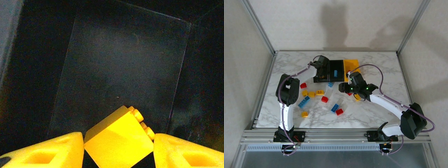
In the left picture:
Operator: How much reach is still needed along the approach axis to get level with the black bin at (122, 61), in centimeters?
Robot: 6.4
